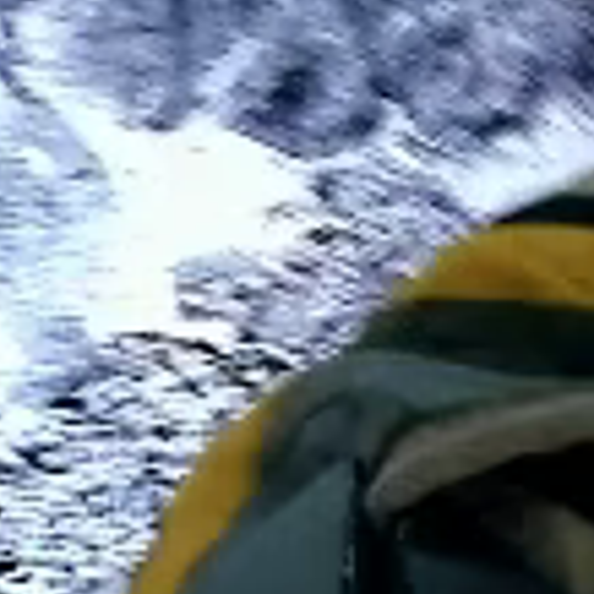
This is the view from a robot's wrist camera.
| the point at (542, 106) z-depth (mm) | 487 |
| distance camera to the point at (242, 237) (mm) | 432 |
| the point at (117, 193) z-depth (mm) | 419 |
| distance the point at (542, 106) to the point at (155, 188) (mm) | 155 |
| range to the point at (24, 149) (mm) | 412 |
